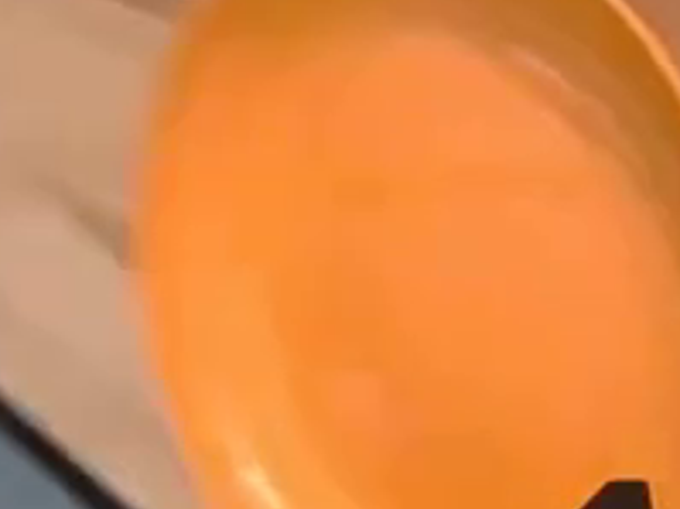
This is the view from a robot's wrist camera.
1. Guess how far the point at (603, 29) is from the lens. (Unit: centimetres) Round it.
29 cm
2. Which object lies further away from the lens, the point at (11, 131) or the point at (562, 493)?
the point at (11, 131)
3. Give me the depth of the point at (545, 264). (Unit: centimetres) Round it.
34 cm
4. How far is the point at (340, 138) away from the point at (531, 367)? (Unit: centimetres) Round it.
10 cm
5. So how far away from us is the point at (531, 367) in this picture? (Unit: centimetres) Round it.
35 cm
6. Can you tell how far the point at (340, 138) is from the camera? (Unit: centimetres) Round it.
39 cm
